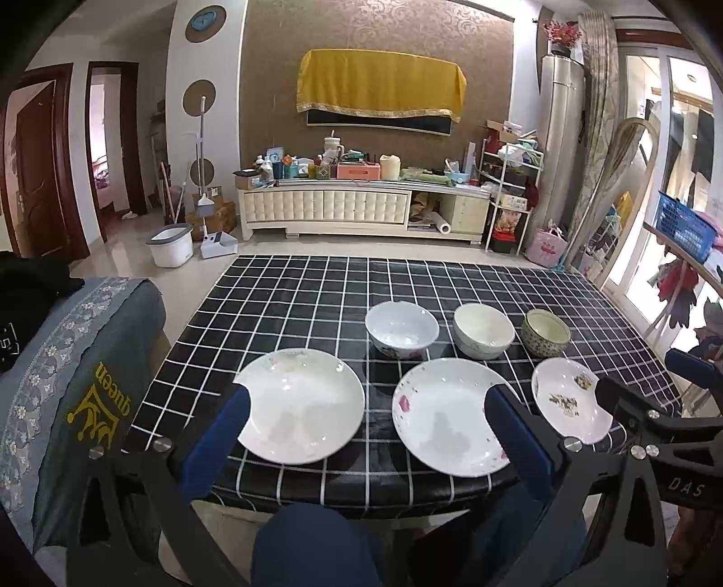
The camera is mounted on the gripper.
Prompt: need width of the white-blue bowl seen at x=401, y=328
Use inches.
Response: Looks like 4.5 in.

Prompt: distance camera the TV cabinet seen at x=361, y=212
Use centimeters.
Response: Close to 174.6 cm.

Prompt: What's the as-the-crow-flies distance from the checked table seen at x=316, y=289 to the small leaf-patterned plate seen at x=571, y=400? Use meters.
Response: Around 0.543 m, point to point.

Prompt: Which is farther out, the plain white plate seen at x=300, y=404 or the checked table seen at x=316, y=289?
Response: The checked table lies farther out.

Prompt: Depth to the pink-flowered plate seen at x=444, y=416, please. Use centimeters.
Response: Its depth is about 34.2 cm.

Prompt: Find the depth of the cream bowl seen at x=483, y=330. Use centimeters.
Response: 47.2 cm.

